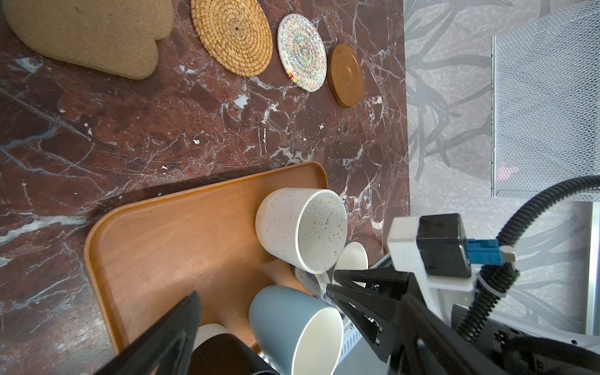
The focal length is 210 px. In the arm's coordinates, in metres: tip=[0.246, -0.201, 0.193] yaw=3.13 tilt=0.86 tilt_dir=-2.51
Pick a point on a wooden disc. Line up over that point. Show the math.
Wooden disc: at (344, 71)
Spot straight below the gripper: (180, 239)
Offset right in the image ≈ 0.283 m
Offset up in the image ≈ 0.263 m
Image right, in the arm's axes = (cos(yaw), sin(yaw)) = (cos(3.13), sin(3.13)) = (-1.000, 0.012)
Image up, in the arm's axes = (-sin(yaw), cos(yaw)) = (-0.012, -1.000)
Move = offset right × image right + offset up × image up = 0.283 × (-1.000, 0.012) + 0.263 × (-0.012, -1.000) = (-0.286, -0.260) m
Target = tip + move = (0.246, -0.201) + (-0.286, -0.260) = (-0.040, -0.461) m
Distance to move = √((-0.286)² + (-0.260)²) = 0.387 m
Lined up already (within 0.02 m)? 0.387 ≥ 0.02, so no
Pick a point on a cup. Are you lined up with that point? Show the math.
Cup: at (313, 210)
Spot straight below the gripper: (180, 239)
Offset right in the image ≈ 0.152 m
Offset up in the image ≈ 0.022 m
Image right, in the arm's axes = (cos(yaw), sin(yaw)) = (cos(3.13), sin(3.13)) = (-1.000, 0.012)
Image up, in the arm's axes = (-sin(yaw), cos(yaw)) = (-0.012, -1.000)
Move = offset right × image right + offset up × image up = 0.152 × (-1.000, 0.012) + 0.022 × (-0.012, -1.000) = (-0.152, -0.020) m
Target = tip + move = (0.246, -0.201) + (-0.152, -0.020) = (0.094, -0.221) m
Distance to move = √((-0.152)² + (-0.020)²) = 0.153 m
Lined up (within 0.02 m)? 0.153 ≥ 0.02, so no
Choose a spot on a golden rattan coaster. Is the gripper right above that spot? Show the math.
Golden rattan coaster: at (230, 22)
Spot straight below the gripper: (180, 239)
Offset right in the image ≈ 0.051 m
Offset up in the image ≈ 0.239 m
Image right, in the arm's axes = (cos(yaw), sin(yaw)) = (cos(3.13), sin(3.13)) = (-1.000, 0.012)
Image up, in the arm's axes = (-sin(yaw), cos(yaw)) = (-0.012, -1.000)
Move = offset right × image right + offset up × image up = 0.051 × (-1.000, 0.012) + 0.239 × (-0.012, -1.000) = (-0.054, -0.238) m
Target = tip + move = (0.246, -0.201) + (-0.054, -0.238) = (0.192, -0.439) m
Distance to move = √((-0.054)² + (-0.238)²) = 0.244 m
Lined up (within 0.02 m)? 0.244 ≥ 0.02, so no
